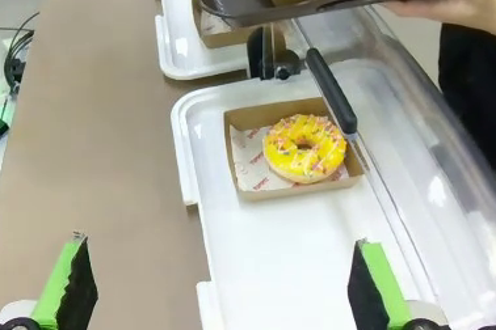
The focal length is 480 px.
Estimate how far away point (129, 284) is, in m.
0.480
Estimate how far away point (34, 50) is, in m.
0.834
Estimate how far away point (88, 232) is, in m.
0.533
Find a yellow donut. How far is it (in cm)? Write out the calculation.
Position in the image: (303, 146)
Endpoints: (264, 149), (345, 149)
Size in the image = 345 - 264 = 81 px
True size ≈ 9.3 cm
Depth = focal length · true size / size in the image = 480 · 9.3 / 81 = 55.1 cm
